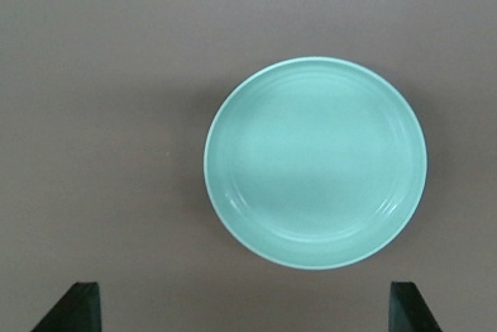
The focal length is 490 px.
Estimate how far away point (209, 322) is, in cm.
50.1
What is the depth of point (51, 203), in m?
0.481
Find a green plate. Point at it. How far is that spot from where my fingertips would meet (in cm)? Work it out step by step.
Where the fingertips would meet: pixel (246, 292), depth ≈ 16.4 cm
Green plate: pixel (316, 157), depth ≈ 45.7 cm
Forward = object depth - fingertip depth = 45.7 - 16.4 = 29.3 cm
Right of the fingertips ≈ 4.7 cm
Down from the fingertips ≈ -1.5 cm
Straight-line distance = sqrt(forward^2 + right^2 + down^2) = sqrt(29.3^2 + 4.7^2 + (-1.5)^2) = 29.7 cm
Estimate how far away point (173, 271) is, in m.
0.491
